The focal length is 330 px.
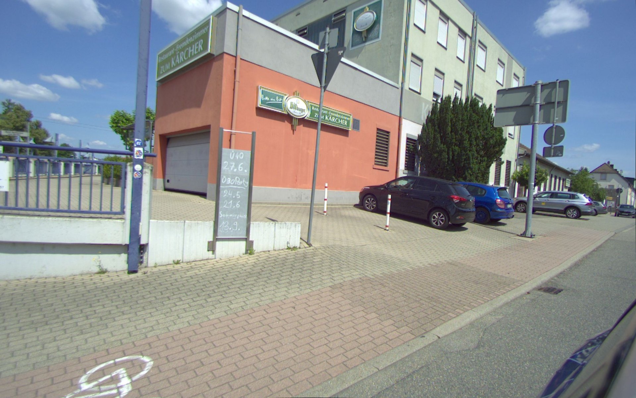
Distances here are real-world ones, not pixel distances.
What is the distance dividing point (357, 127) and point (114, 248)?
33.3ft

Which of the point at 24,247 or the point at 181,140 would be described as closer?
the point at 24,247

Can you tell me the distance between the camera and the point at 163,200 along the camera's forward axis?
360 inches

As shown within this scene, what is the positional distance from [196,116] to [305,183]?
161 inches

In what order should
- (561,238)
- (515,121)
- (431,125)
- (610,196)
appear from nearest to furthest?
(561,238), (515,121), (431,125), (610,196)

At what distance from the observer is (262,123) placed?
32.8ft

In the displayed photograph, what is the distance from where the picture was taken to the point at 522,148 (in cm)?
2770

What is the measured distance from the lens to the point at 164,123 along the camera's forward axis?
12286 millimetres

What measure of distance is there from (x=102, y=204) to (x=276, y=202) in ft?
18.9

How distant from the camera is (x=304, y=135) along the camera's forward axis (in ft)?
36.7

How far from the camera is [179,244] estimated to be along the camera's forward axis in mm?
5136

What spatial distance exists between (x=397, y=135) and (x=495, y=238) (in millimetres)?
6885

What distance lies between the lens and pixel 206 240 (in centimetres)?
531

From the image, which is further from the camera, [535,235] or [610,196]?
[610,196]

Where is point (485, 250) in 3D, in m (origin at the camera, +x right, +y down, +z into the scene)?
(3.97, 1.24, 7.62)

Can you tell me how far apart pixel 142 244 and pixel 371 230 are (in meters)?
5.30

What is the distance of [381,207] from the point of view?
1141 cm

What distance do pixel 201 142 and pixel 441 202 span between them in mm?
7762

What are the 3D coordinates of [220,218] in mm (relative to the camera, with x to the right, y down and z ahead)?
(-1507, 365, 5324)

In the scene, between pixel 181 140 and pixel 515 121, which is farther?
pixel 181 140

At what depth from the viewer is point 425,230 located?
9410mm

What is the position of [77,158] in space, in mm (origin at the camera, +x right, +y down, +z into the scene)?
(-3381, -500, 4699)

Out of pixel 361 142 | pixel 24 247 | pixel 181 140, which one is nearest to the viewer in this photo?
pixel 24 247
